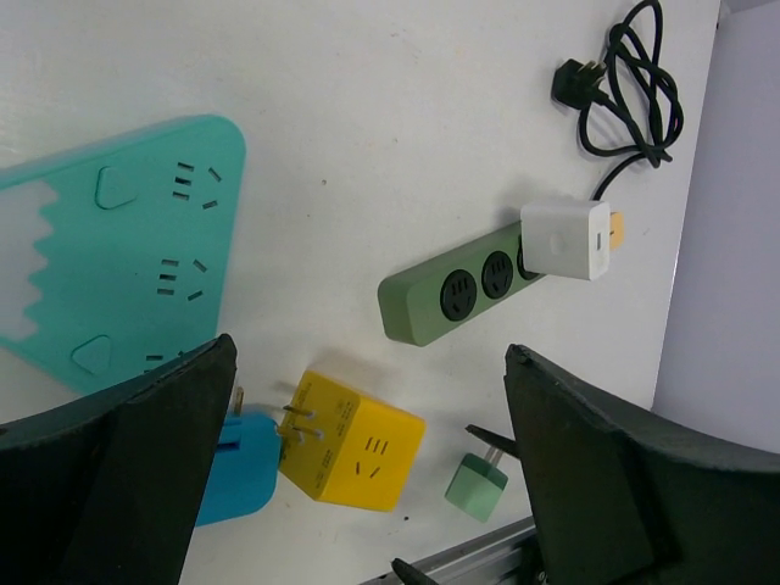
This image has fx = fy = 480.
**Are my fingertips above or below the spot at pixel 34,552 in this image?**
Above.

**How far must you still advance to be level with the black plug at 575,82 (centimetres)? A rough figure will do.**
33 cm.

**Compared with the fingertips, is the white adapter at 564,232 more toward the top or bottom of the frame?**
Top.

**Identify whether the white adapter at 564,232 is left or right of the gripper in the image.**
Right.

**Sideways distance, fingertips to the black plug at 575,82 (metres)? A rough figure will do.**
Right 0.16 m.

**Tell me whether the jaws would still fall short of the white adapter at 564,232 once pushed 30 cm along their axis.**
No.

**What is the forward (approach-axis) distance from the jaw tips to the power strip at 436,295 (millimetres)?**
125 mm.

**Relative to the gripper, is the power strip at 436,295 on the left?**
No.

